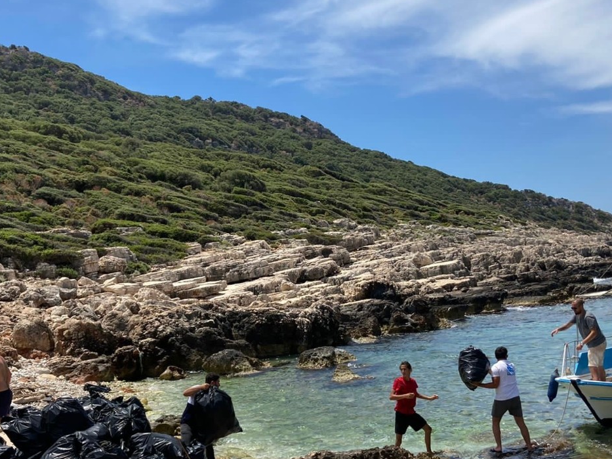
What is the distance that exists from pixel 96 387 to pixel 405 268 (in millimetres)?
25604

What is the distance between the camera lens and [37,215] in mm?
34428

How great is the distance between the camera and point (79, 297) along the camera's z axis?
23666 mm

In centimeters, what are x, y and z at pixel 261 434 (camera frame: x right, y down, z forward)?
(-84, 387, 1280)

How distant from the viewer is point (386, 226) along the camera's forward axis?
5495 centimetres

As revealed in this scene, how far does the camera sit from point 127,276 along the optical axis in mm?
28195

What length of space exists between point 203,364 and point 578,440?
11118 millimetres

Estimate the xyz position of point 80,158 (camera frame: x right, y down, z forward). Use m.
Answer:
(-16.73, -5.23, 50.72)

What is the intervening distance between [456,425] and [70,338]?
1135 centimetres

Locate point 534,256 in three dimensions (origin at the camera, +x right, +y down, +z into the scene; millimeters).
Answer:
(14601, 1800, 45382)

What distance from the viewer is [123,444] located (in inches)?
314

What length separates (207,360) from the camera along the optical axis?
19755 millimetres

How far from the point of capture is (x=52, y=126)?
59.1m

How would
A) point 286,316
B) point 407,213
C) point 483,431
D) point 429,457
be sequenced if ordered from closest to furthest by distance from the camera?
point 429,457
point 483,431
point 286,316
point 407,213

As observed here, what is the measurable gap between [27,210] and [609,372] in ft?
97.9

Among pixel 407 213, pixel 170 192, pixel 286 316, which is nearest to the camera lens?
pixel 286 316

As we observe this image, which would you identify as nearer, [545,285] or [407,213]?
[545,285]

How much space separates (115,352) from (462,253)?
29.1 m

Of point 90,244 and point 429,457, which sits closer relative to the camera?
point 429,457

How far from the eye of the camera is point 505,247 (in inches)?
1957

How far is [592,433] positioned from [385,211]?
164 ft

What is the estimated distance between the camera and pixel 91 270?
28343mm

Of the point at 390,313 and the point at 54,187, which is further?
the point at 54,187
